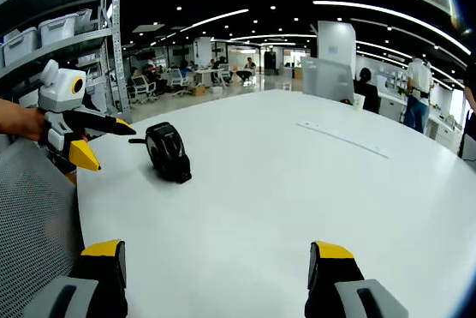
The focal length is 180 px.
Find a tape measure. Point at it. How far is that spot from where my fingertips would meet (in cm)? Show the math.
Where the fingertips would meet: pixel (222, 237), depth ≈ 12.5 cm
Tape measure: pixel (169, 153), depth ≈ 27.8 cm
Ahead = object depth - fingertip depth = 27.8 - 12.5 = 15.3 cm
Right of the fingertips ≈ -8.0 cm
Down from the fingertips ≈ -6.4 cm
Distance = √(ahead² + right² + down²) = √(15.3² + (-8.0)² + (-6.4)²) = 18.4 cm
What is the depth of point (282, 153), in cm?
35.8
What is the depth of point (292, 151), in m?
0.364
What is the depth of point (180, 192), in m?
0.269
